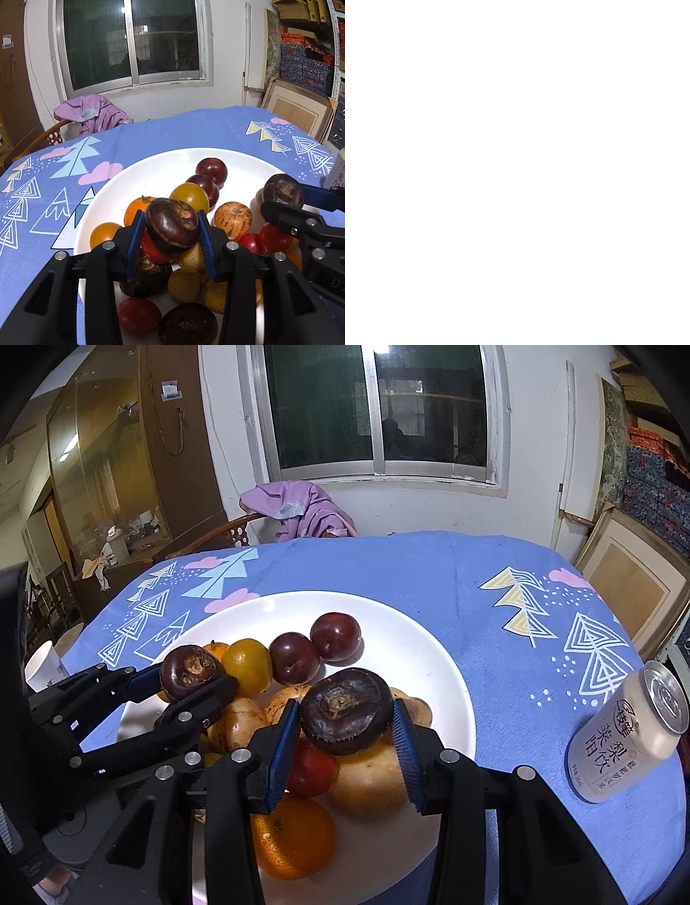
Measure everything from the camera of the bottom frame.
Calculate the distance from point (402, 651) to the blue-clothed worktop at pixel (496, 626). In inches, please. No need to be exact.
5 in
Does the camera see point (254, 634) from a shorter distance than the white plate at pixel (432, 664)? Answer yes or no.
no
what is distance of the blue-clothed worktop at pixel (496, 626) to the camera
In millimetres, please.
236 mm
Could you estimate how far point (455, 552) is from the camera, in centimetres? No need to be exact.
35 cm
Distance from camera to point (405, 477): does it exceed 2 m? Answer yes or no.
no
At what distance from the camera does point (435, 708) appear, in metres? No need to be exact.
0.16 m
